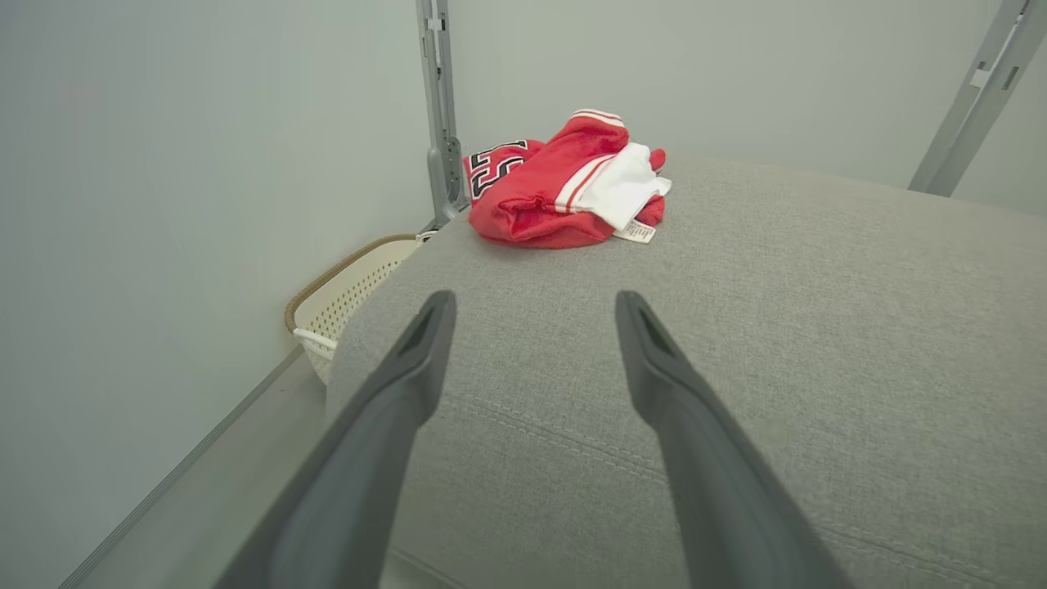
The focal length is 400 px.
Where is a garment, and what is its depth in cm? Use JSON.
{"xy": [565, 183], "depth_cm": 35.7}
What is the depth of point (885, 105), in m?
0.663
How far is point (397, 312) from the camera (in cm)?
29.8
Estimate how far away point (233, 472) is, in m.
0.521
